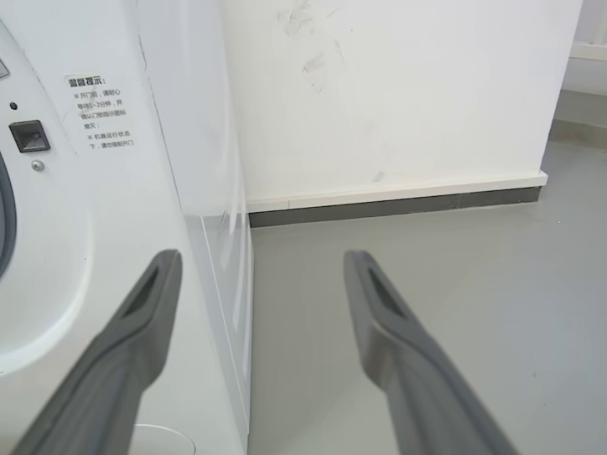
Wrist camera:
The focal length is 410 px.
### Of the white wall at (393,68) and the spot at pixel (138,73), which is a longer way from the camera?
The white wall at (393,68)

### Of the spot at pixel (296,315) and the spot at pixel (461,218), which is a longer way from the camera?
The spot at pixel (461,218)

### Of the spot at pixel (453,431) and the spot at pixel (260,209), which is a longer way from the camera?
The spot at pixel (260,209)

### Of the spot at pixel (168,38) and the spot at pixel (370,182), which is a longer way from the camera?
The spot at pixel (370,182)

